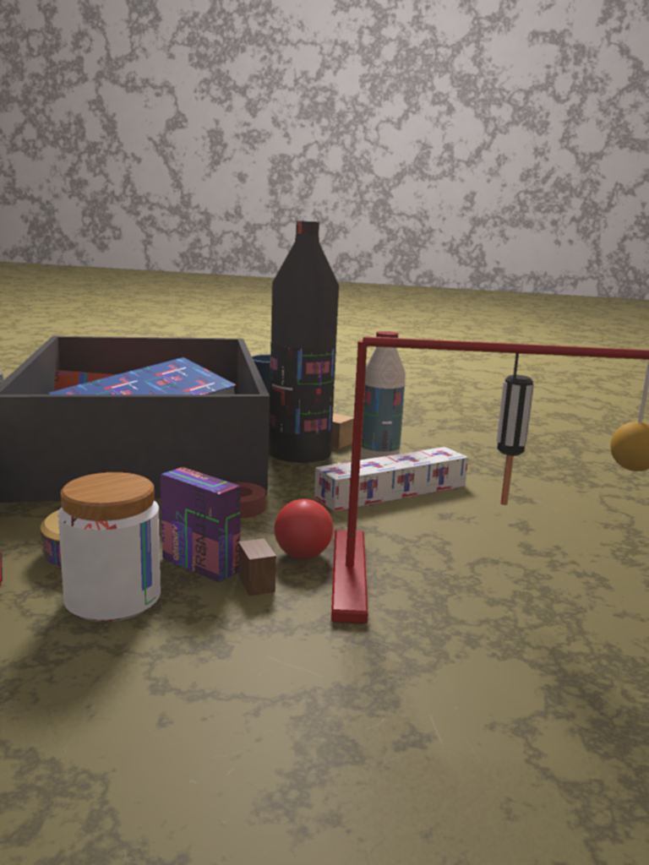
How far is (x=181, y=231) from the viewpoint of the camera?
3929 millimetres

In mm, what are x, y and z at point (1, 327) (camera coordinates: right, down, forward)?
(-866, -282, 1929)

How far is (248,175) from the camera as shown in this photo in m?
3.778

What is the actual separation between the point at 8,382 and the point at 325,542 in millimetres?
425

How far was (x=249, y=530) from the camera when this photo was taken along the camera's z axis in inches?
29.49

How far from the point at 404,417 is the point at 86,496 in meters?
0.733

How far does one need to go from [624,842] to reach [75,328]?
1.861 meters

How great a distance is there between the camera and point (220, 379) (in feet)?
3.151

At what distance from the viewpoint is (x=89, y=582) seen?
555 mm

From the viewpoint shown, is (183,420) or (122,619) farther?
(183,420)

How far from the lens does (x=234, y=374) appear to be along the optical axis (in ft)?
3.917

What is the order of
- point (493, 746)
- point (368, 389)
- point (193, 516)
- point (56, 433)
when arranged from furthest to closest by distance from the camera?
1. point (368, 389)
2. point (56, 433)
3. point (193, 516)
4. point (493, 746)

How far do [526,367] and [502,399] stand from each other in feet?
3.742

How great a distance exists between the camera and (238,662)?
52.8 centimetres

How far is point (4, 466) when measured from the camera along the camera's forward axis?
782 millimetres

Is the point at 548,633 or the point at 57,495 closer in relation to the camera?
the point at 548,633

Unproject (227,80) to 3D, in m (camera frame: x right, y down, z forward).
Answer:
(-0.493, -1.795, 3.669)

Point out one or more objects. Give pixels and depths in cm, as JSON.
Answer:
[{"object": "block", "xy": [257, 567], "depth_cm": 61.5}, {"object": "box", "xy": [200, 523], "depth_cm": 63.7}]
